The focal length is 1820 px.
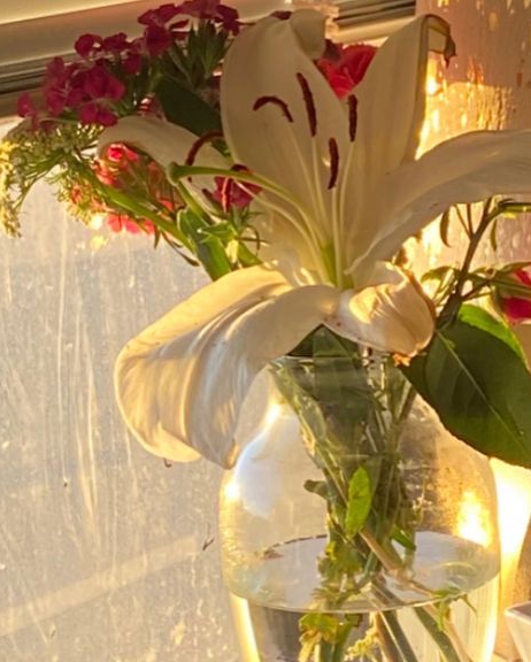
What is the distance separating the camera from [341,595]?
3.36ft

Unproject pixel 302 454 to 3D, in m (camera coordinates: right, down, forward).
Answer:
(0.02, 0.07, 1.04)

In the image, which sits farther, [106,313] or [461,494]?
[106,313]

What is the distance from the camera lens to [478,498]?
3.50ft

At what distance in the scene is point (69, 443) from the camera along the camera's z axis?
1.29 meters

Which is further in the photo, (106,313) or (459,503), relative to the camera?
(106,313)

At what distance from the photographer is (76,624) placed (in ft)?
4.26

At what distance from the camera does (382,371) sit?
39.7 inches

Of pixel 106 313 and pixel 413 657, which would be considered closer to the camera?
pixel 413 657

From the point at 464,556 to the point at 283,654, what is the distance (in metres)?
0.12

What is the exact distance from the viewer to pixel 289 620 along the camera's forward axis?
3.41 ft

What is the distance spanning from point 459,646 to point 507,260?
266mm

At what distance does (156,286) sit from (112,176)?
349 millimetres

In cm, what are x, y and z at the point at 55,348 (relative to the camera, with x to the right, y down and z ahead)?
(-15, 1, 127)

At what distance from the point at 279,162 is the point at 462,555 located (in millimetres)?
255

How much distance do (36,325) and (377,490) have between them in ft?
1.14

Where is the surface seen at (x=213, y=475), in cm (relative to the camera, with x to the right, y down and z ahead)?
(-4, 11, 141)

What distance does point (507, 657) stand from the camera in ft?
4.06

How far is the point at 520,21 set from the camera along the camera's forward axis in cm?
114

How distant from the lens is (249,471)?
1.05 metres

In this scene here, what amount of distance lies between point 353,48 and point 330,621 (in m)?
0.33
